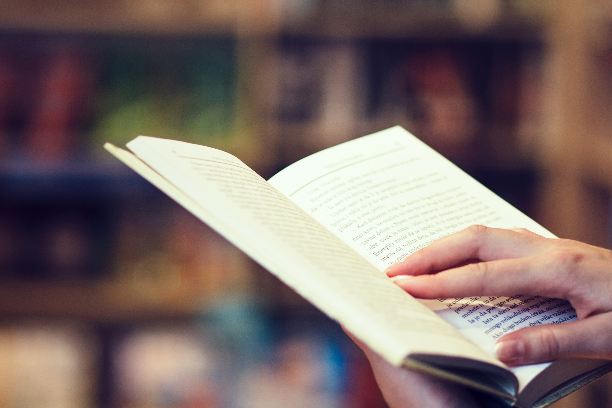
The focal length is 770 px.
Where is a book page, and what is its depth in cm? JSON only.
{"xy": [298, 249], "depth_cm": 35.8}
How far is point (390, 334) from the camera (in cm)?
31.8
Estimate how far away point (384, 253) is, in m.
0.411
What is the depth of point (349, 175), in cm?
45.7
